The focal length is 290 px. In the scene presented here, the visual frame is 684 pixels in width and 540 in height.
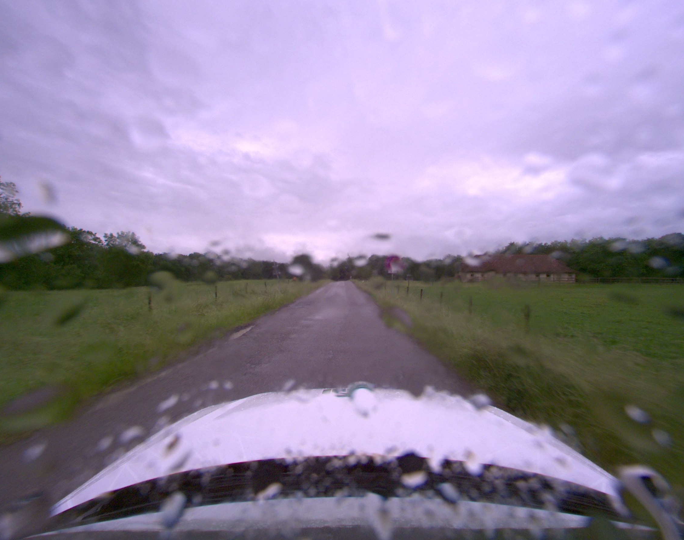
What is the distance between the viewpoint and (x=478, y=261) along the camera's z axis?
261ft

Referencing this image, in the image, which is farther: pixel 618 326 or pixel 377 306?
pixel 377 306

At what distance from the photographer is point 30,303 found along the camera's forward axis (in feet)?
63.7

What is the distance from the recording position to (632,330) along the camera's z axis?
33.1 feet

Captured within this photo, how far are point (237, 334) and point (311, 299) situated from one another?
979cm

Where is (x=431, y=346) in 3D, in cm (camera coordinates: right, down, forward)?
(204, 174, 671)

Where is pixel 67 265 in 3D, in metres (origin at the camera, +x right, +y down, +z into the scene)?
(-61.23, -0.89, 65.45)

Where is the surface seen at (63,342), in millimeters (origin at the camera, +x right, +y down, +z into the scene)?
(-4879, 1253, 5114)

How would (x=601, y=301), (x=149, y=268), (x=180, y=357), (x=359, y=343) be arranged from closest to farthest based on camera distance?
1. (x=180, y=357)
2. (x=359, y=343)
3. (x=601, y=301)
4. (x=149, y=268)

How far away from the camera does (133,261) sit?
6316 centimetres

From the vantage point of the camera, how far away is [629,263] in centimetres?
7024

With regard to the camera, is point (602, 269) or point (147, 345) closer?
point (147, 345)

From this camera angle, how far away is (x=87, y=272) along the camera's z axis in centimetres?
7579

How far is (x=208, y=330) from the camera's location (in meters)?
7.85

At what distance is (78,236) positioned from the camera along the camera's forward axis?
7420cm

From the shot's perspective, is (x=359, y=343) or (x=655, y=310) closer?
(x=359, y=343)

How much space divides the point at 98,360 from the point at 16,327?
2406mm

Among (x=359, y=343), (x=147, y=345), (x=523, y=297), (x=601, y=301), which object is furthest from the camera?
(x=523, y=297)

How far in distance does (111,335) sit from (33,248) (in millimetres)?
53875

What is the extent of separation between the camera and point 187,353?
6.05 metres

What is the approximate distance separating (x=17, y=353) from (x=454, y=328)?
27.0ft

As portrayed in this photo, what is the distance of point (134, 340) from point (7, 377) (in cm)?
175

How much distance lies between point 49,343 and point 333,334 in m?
5.57
